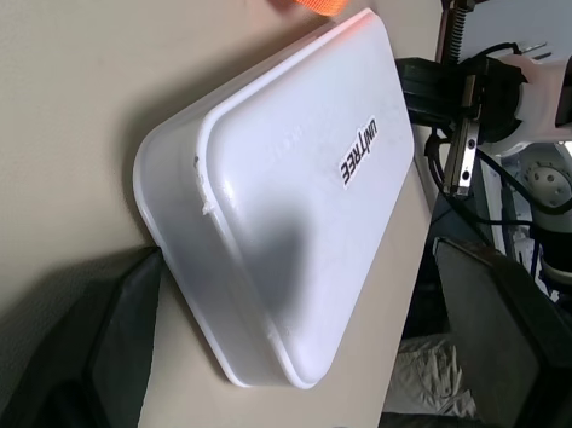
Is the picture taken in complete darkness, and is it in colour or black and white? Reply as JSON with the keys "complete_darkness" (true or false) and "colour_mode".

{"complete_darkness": false, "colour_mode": "colour"}

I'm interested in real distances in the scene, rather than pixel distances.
How far is pixel (104, 310) away from pixel (301, 377)? No need to be exact.

About 0.07 m

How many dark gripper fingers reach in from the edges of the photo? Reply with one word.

Two

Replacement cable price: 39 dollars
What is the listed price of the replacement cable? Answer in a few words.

39 dollars

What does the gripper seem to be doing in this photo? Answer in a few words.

Reaching to grasp an object

What's the straight distance from pixel (481, 322) over to the pencil case at (287, 203)? No need to be exact.

About 0.06 m

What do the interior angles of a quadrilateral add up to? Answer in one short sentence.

The interior angles of a quadrilateral add up to 360 degrees.

From the viewpoint of this shot, is pixel (457, 134) under 0.5 m away? Yes or no?

Yes

